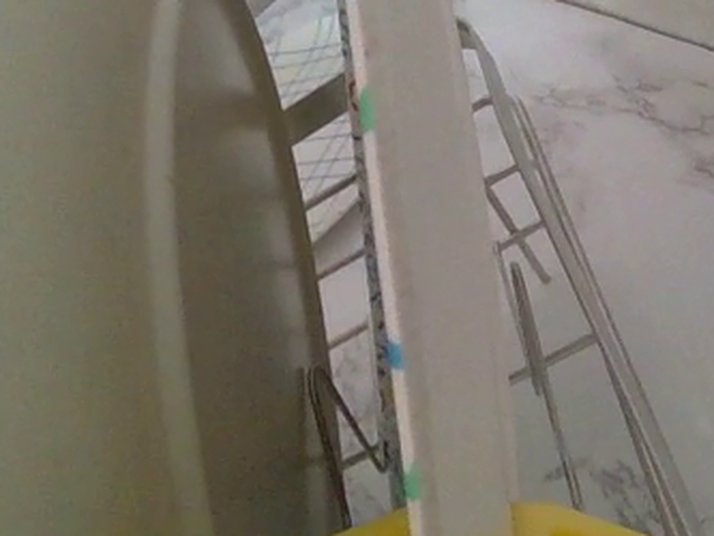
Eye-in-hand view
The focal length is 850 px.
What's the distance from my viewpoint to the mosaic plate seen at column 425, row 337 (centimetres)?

6 centimetres.

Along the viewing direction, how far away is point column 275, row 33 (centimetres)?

67 centimetres.

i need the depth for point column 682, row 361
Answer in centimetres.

27 centimetres.

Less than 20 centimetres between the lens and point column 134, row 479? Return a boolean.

True

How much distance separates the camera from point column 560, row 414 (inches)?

11 inches.

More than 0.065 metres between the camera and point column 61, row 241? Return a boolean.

True

